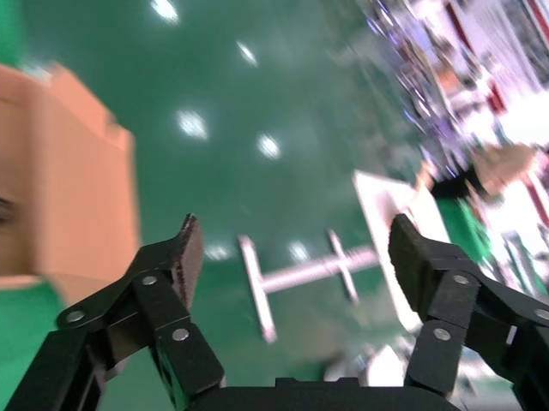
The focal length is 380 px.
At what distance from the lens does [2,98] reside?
0.437 metres

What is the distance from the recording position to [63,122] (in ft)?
1.481

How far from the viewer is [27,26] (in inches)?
20.15

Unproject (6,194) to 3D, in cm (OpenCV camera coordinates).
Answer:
(-29.6, -1.2, 40.7)

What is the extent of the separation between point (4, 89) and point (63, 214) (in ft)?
0.541

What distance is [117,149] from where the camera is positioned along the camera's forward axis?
1.725 ft

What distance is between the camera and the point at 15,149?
16.96 inches

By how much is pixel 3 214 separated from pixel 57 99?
151 mm

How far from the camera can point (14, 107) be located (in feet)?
1.469

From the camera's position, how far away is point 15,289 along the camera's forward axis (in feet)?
1.249

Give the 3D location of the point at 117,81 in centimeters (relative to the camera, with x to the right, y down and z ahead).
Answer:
(-26.2, -20.7, 62.2)

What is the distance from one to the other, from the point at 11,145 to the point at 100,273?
0.181 meters

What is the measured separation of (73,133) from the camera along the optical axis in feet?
1.516

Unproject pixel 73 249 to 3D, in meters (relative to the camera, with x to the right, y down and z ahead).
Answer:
(-0.226, 0.050, 0.415)

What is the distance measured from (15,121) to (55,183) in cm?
10.4

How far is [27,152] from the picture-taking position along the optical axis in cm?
44.1

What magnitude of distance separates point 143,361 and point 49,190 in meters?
0.239
